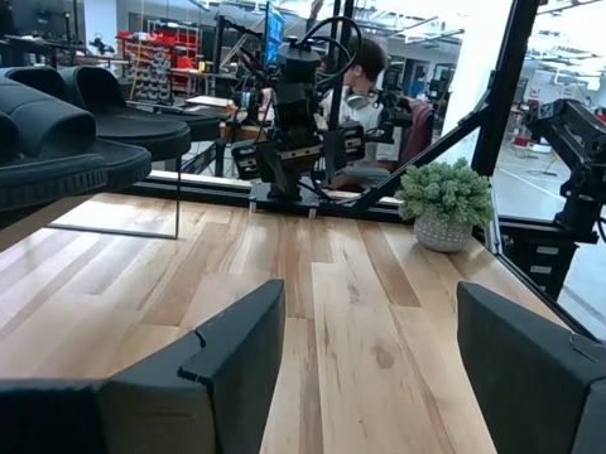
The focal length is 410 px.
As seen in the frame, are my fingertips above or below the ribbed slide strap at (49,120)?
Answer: below
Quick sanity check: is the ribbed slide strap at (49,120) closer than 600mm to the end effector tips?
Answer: yes
